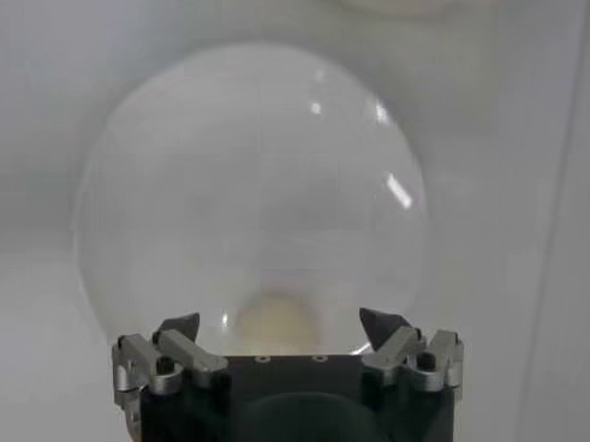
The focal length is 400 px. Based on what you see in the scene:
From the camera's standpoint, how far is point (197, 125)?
12.93 inches

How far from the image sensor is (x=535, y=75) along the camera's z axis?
1.493 feet

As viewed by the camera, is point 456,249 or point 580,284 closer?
point 456,249

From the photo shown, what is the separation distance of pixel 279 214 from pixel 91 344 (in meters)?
0.197

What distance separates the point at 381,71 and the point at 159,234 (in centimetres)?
26.1

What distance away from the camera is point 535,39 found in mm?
452

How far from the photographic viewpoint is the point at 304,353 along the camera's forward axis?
384 millimetres

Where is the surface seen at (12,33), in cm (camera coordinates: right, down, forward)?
(-21.7, -14.5, 28.8)

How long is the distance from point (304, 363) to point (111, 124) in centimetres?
23.5

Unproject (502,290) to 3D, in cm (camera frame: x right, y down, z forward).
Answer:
(23.3, 7.8, 46.2)

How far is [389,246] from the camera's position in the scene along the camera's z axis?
39.5cm

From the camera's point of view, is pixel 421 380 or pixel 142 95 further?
pixel 142 95

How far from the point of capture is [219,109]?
0.332 meters

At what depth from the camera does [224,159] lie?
1.120 ft

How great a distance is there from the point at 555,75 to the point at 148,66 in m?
0.437

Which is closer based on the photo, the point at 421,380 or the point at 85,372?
the point at 421,380

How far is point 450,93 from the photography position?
16.56 inches

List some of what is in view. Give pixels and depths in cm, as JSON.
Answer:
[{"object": "plate", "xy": [249, 180], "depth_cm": 35.2}, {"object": "bun", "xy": [279, 315], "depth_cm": 37.1}]
